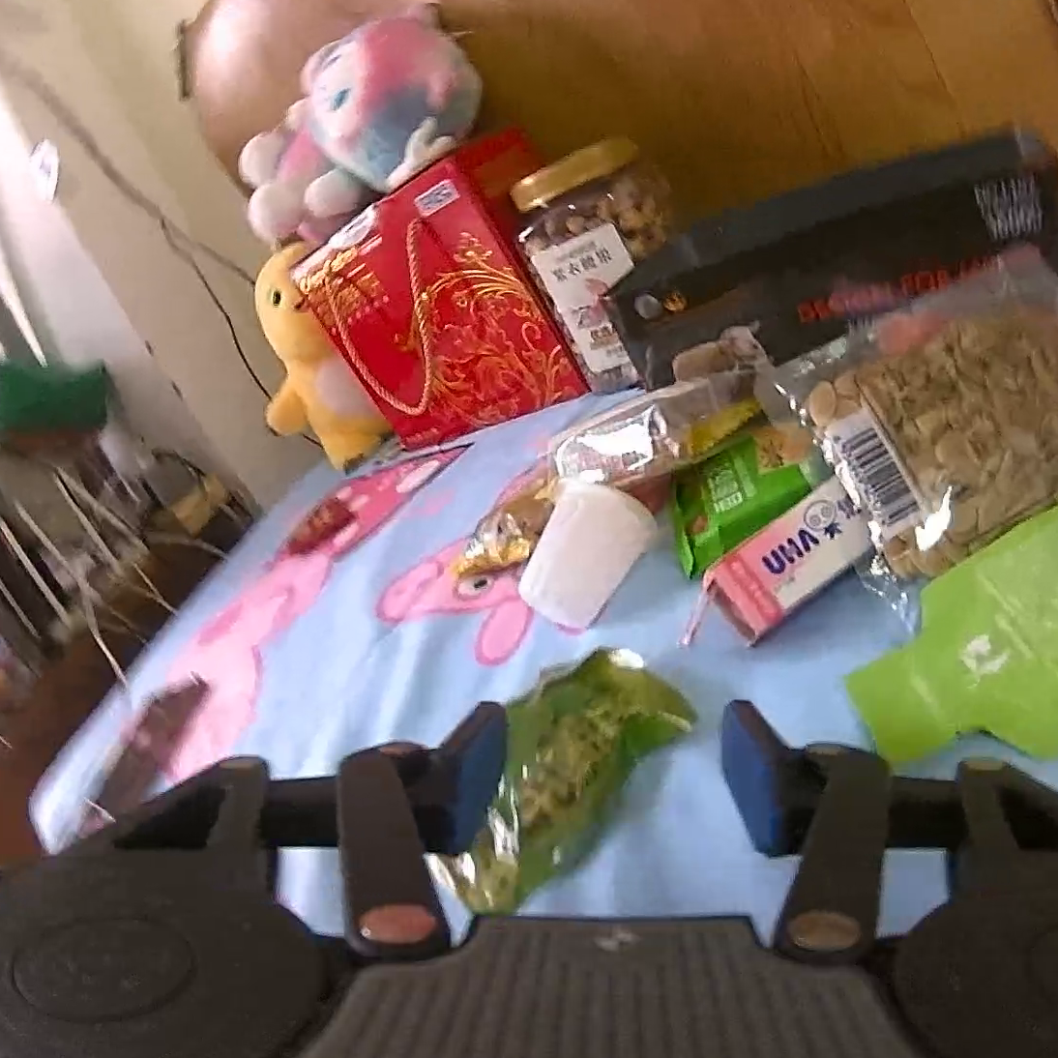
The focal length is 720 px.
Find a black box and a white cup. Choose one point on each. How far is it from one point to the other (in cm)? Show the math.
Black box: pixel (799, 263), depth ≈ 25.4 cm
White cup: pixel (600, 530), depth ≈ 25.7 cm
Difference across the image ≈ 12.7 cm
Depth difference = 25.7 − 25.4 = 0.3 cm
Total distance = √(difference across the image² + depth difference²) = √(12.7² + 0.3²) = 12.7 cm
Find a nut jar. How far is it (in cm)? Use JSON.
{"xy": [594, 211], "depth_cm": 40.8}
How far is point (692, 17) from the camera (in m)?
0.40
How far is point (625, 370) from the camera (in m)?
0.45
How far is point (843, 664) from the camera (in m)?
0.18
